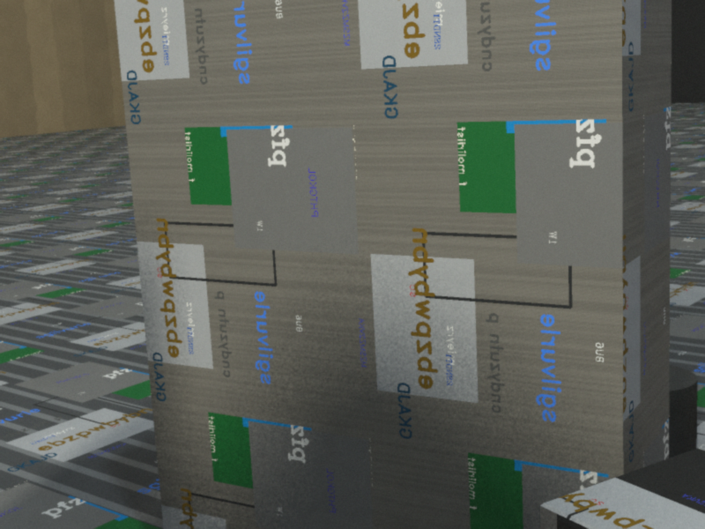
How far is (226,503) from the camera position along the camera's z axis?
40.4 centimetres

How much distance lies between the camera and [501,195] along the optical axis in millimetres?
321

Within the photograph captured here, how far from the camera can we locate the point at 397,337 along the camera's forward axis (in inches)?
13.77

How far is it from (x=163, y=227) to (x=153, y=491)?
0.17 m

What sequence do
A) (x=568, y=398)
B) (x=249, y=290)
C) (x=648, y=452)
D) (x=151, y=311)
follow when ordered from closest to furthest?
(x=568, y=398)
(x=648, y=452)
(x=249, y=290)
(x=151, y=311)

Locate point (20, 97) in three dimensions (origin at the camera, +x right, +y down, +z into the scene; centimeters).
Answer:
(-125.1, -63.0, 389.3)

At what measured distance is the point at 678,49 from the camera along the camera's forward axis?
3.70 meters

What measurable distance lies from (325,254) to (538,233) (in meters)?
0.08

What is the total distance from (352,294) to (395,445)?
5.5 centimetres

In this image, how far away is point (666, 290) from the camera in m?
0.35

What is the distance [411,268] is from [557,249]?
2.00 inches

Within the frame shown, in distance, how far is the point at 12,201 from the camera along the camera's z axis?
1.77m

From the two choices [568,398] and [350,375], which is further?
[350,375]

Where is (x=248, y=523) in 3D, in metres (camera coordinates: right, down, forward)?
(-0.040, 0.100, 0.400)

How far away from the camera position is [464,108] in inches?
12.66

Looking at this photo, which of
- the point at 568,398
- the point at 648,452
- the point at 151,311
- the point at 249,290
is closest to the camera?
the point at 568,398

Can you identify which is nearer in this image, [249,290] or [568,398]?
[568,398]

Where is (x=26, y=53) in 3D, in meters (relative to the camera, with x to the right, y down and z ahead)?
(-1.230, -0.797, 3.899)

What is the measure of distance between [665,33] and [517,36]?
0.06 meters

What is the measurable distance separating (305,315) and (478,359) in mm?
67

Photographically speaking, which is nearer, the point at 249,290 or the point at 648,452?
the point at 648,452

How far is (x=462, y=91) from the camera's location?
321 mm

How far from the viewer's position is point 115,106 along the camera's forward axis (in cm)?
424.0
